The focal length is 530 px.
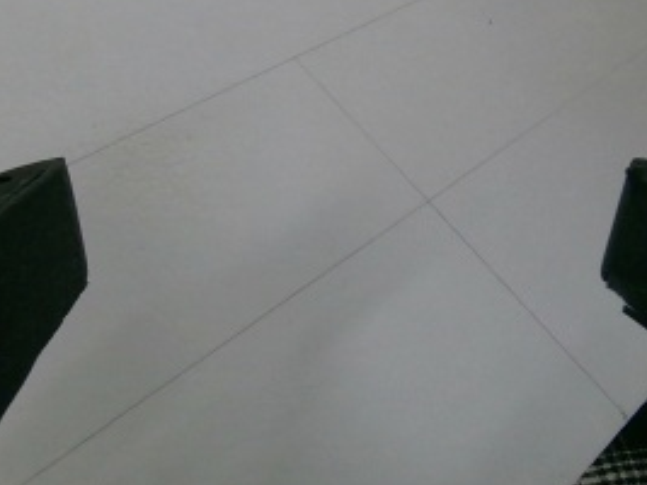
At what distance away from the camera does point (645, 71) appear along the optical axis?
10.94 inches

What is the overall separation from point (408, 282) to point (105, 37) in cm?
17.1

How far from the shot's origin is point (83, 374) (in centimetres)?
17.0

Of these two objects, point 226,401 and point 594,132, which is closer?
point 226,401

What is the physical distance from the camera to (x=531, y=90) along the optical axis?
0.847ft

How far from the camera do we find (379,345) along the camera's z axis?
0.191 meters

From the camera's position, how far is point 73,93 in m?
0.216

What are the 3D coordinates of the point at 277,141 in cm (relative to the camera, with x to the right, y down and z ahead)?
(-2.0, -4.3, 22.1)

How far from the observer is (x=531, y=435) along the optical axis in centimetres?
18.6

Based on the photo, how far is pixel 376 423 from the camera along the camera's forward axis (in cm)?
17.9

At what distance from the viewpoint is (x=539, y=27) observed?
28.0 cm

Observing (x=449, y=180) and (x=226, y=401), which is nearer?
(x=226, y=401)

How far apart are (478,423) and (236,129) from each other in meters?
0.147

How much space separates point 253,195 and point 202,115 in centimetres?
4.5

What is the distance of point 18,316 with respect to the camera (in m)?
0.071

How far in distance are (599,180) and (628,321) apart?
66mm

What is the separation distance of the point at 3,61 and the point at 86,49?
0.034 meters

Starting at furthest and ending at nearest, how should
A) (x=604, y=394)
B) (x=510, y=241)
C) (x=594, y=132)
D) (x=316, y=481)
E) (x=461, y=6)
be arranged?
1. (x=461, y=6)
2. (x=594, y=132)
3. (x=510, y=241)
4. (x=604, y=394)
5. (x=316, y=481)

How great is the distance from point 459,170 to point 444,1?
10.8cm

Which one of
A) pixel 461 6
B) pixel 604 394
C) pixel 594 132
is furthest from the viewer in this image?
pixel 461 6

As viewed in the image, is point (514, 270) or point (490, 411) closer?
point (490, 411)

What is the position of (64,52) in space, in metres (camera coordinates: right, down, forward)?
(-0.113, -0.083, 0.224)

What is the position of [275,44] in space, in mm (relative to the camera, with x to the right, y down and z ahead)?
(-23, -93, 245)
